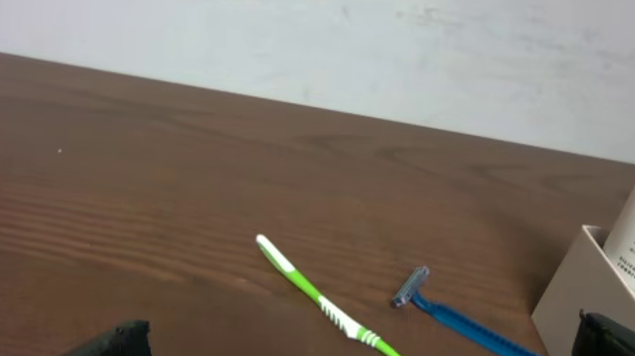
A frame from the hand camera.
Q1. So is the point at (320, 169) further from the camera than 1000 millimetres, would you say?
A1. no

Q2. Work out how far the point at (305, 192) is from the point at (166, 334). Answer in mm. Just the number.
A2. 196

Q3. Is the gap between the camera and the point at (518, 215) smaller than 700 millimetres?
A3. yes

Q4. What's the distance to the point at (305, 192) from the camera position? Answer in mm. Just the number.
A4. 442

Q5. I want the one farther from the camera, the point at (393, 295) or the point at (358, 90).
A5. point at (358, 90)

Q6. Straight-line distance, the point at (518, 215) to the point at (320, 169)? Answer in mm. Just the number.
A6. 219

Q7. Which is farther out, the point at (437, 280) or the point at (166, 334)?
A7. point at (437, 280)

